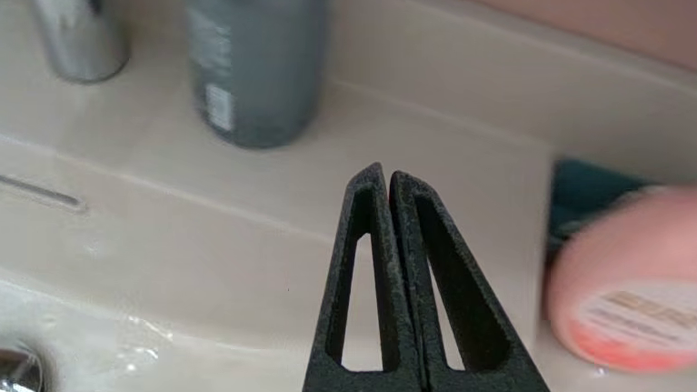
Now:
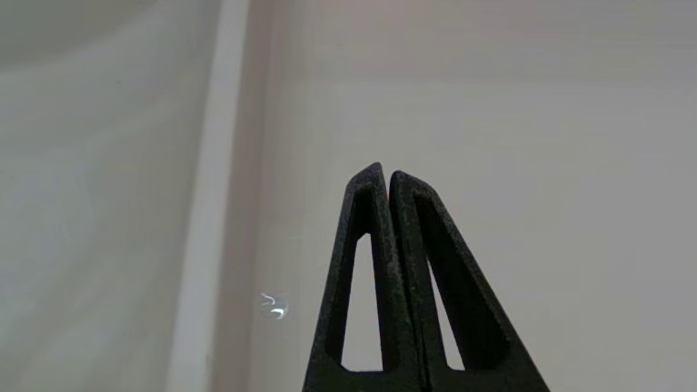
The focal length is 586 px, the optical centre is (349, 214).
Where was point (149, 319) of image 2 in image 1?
out of view
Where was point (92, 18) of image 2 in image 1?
[306, 325]
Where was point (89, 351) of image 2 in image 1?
out of view
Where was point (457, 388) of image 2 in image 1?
on the gripper
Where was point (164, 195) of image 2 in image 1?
out of view
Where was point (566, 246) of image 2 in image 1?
out of view
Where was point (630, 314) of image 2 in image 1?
out of view
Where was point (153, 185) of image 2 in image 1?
out of view
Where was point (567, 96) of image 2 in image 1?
out of view
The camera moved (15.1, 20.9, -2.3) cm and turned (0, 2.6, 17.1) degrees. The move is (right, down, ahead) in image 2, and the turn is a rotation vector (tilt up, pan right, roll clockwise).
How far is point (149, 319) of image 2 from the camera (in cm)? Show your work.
Same point in image 1: out of view, so can't triangulate
Estimated depth ≈ 29.7 cm
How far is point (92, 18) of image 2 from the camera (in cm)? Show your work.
Same point in image 1: (306, 325)
Lens distortion: small
Corrected for the turn = (306, 325) rotated by (0, -2.6, -17.1) degrees = (314, 337)
Disparity in y = 337 − 18 = 319 px
Pixels from centre = 337 − 214 = 123 px
Depth = (focal length × move down − pixels from centre × move ahead) / disparity = (586 × 20.9 − 123 × (-2.3)) / 319 = (12247.4 − (-282.9)) / 319 = 12530.3 / 319 = 39.3 cm
